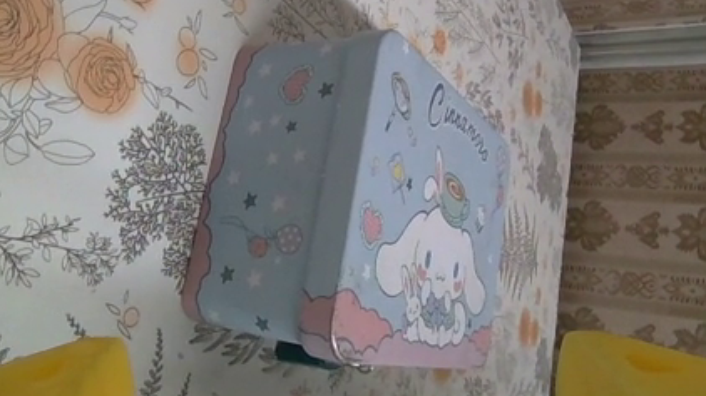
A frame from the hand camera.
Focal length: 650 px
fingertip plane to the pale blue cartoon tin at [362, 208] - 13.2 cm
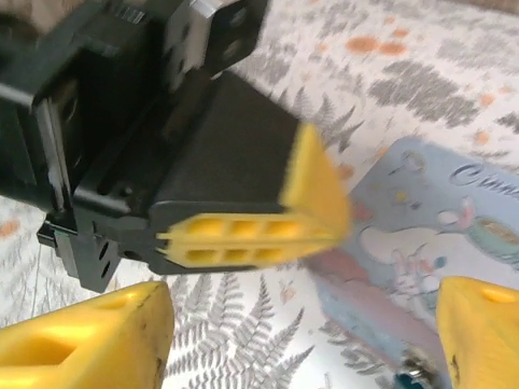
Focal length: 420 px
fingertip plane to the padlock at [415, 379] - 8.0 cm
